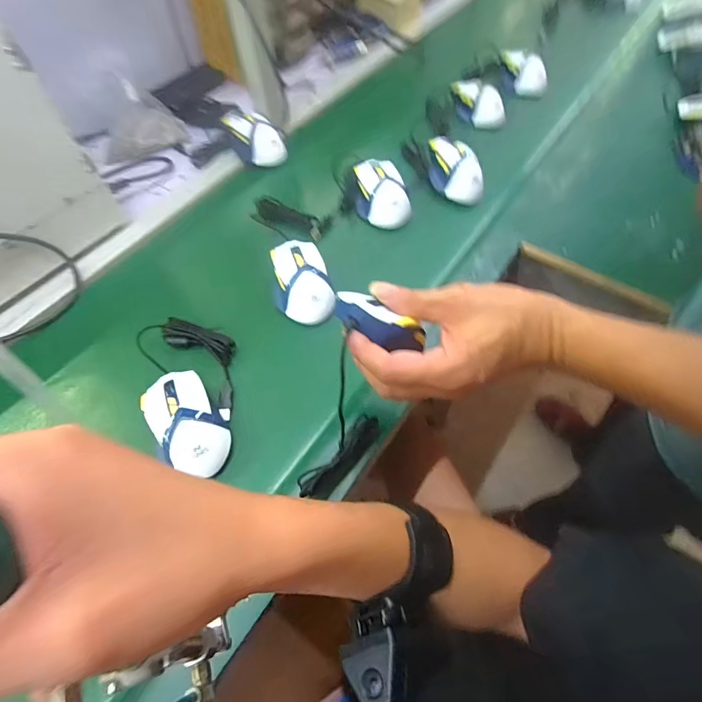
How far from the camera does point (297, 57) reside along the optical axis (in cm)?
91.1

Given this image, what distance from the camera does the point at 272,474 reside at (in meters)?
0.421

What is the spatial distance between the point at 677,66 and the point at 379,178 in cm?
81.5

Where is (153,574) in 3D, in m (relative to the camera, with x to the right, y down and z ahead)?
(-0.063, 0.071, 0.129)

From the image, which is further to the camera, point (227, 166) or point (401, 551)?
point (227, 166)

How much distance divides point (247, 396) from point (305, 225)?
0.276 m

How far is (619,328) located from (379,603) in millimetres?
218

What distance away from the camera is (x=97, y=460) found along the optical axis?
13.7cm

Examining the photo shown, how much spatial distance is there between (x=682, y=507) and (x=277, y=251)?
0.565m

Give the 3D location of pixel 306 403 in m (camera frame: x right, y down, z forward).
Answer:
(-0.051, 0.060, 0.464)

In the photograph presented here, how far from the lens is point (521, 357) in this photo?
27.3 cm

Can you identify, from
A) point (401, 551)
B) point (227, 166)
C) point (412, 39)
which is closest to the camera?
point (401, 551)

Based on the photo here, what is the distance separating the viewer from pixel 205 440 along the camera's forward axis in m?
0.403

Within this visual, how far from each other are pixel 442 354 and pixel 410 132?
0.591 m

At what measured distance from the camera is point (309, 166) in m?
0.710

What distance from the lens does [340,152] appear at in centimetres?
71.3

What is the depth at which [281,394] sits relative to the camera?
468 millimetres

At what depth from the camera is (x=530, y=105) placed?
827 mm

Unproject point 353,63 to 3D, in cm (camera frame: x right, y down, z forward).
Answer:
(0.5, -65.4, 91.7)

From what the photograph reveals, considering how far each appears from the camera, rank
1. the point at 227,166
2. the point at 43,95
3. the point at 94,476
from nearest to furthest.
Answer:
1. the point at 94,476
2. the point at 43,95
3. the point at 227,166

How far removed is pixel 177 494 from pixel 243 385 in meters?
0.328

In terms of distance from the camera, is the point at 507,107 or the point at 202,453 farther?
the point at 507,107

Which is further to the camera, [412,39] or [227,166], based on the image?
[412,39]
